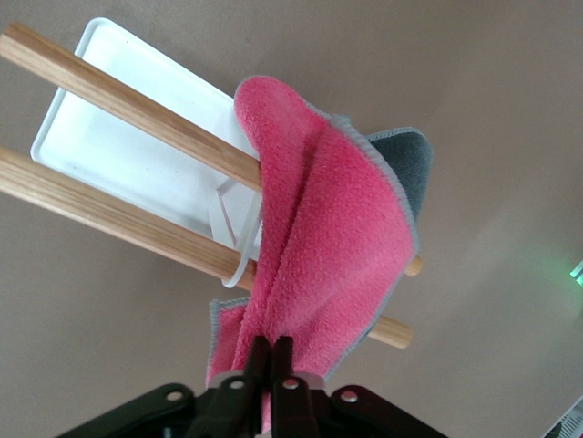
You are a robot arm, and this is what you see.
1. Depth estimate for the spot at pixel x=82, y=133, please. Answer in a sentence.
Seen from the camera, the spot at pixel x=82, y=133 lies at a depth of 9.3 in.
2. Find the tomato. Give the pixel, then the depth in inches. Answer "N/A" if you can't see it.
N/A
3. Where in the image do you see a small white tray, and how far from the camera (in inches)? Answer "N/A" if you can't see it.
x=127, y=145, 9.8 in
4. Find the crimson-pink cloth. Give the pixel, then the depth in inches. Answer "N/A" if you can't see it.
x=320, y=236, 6.0 in
